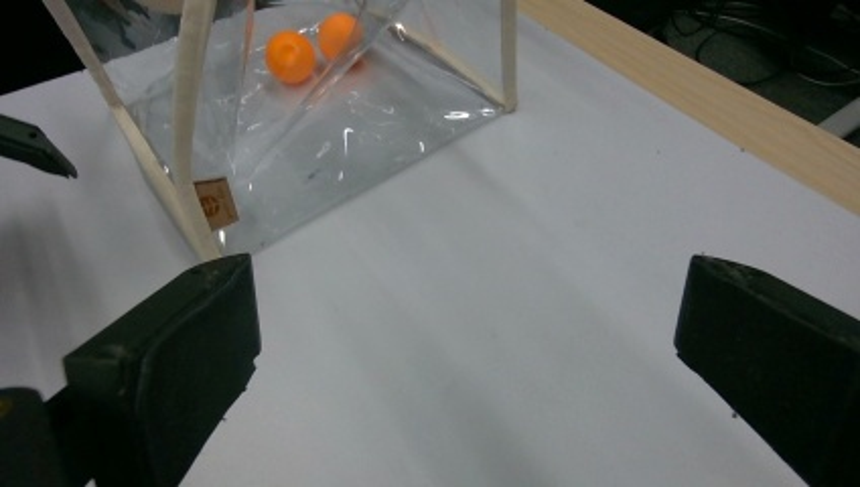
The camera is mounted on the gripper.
### What's the actual width across the orange ball @ (291, 59)? Use a full sentence.
The real-world width of the orange ball @ (291, 59) is close to 4.1 centimetres.

